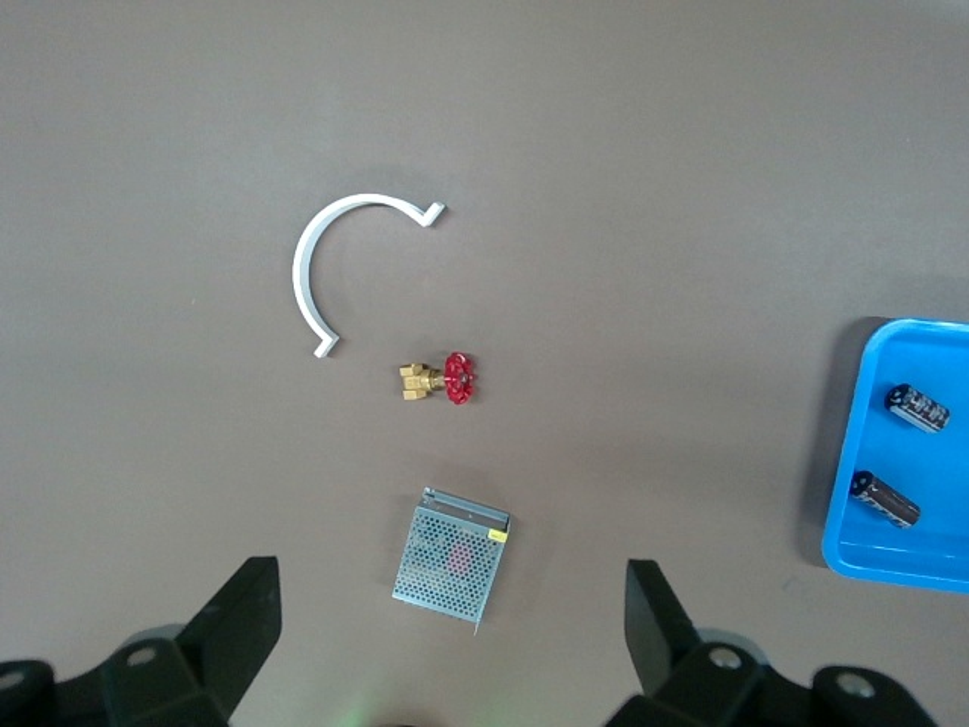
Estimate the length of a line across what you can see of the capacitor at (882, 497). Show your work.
Physical size ~ 7.1 cm
Edge pixels: (853, 478), (916, 520)
Size in the image = sqrt((916 - 853)**2 + (520 - 478)**2) = 76 px
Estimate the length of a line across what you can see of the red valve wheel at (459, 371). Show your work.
Physical size ~ 4.9 cm
Edge pixels: (459, 353), (459, 403)
Size in the image = 403 - 353 = 50 px
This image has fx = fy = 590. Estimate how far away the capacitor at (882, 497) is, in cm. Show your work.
Depth = focal length * physical size / size in the image = 590 * 7.1 / 76 = 55.1 cm
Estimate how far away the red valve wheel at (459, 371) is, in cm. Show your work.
Depth = focal length * physical size / size in the image = 590 * 4.9 / 50 = 57.8 cm
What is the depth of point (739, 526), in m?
0.62
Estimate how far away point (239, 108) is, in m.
0.59
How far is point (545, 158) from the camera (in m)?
0.57
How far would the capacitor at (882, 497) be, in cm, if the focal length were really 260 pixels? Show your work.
Depth = focal length * physical size / size in the image = 260 * 7.1 / 76 = 24.3 cm
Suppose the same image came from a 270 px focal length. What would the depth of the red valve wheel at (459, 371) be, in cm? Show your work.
Depth = focal length * physical size / size in the image = 270 * 4.9 / 50 = 26.5 cm
